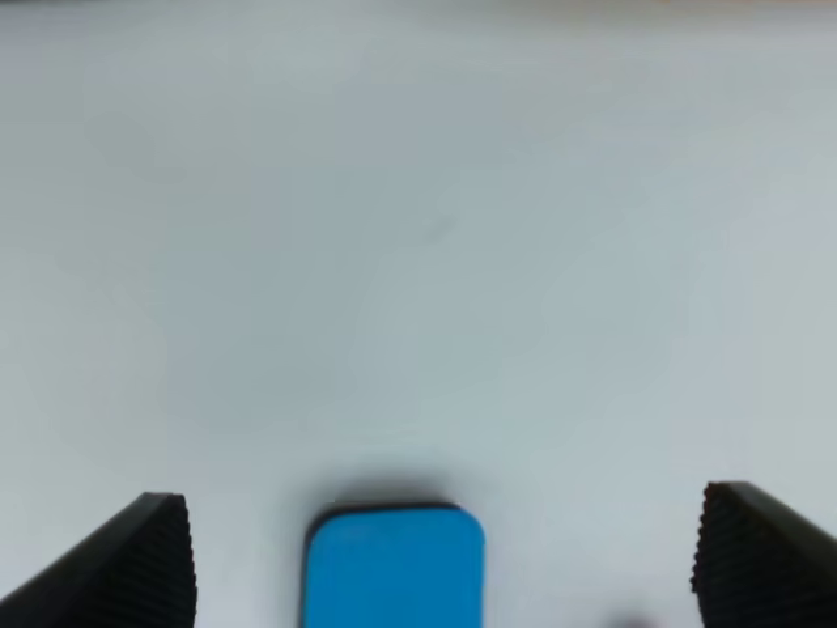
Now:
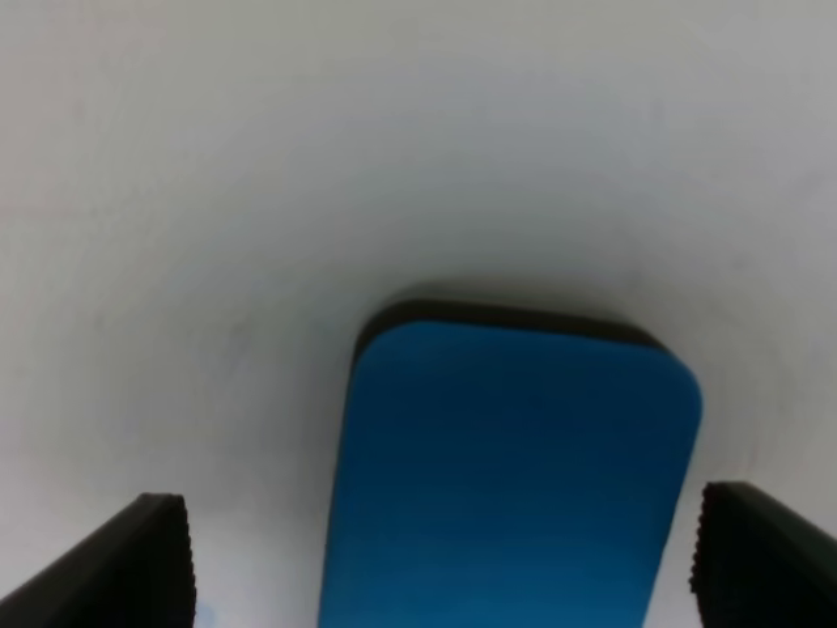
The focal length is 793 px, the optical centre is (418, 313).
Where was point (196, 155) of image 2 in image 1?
[223, 440]
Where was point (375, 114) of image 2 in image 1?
[318, 402]
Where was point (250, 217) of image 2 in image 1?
[255, 469]
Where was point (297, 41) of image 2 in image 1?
[273, 372]
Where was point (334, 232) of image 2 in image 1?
[303, 468]
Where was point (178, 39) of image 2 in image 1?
[210, 382]
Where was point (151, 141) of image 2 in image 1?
[197, 437]
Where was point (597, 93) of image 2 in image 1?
[428, 373]
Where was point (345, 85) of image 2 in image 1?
[300, 390]
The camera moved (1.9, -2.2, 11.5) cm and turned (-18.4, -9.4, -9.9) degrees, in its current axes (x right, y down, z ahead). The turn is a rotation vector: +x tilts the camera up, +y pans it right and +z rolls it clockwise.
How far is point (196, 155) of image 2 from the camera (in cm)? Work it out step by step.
Same point in image 1: (223, 440)
Lens distortion: small
Without the rotation = (223, 440) rotated by (18.4, 9.4, 9.9) degrees = (360, 160)
Parallax in x = 360 − 196 = 164 px
Pixels from centre = 360 − 418 = -58 px
Depth = (focal length × move right − pixels from centre × move ahead) / parallax = (793 × 1.9 − (-58) × 11.5) / 164 = (1506.7 − (-667)) / 164 = 2173.7 / 164 = 13.3 cm
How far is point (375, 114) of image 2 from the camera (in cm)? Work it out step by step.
Same point in image 1: (318, 402)
Lens distortion: small
Without the rotation = (318, 402) rotated by (18.4, 9.4, 9.9) degrees = (457, 138)
Parallax in x = 457 − 375 = 82 px
Pixels from centre = 457 − 418 = 39 px
Depth = (focal length × move right − pixels from centre × move ahead) / parallax = (793 × 1.9 − 39 × 11.5) / 82 = (1506.7 − 448.5) / 82 = 1058.2 / 82 = 12.9 cm
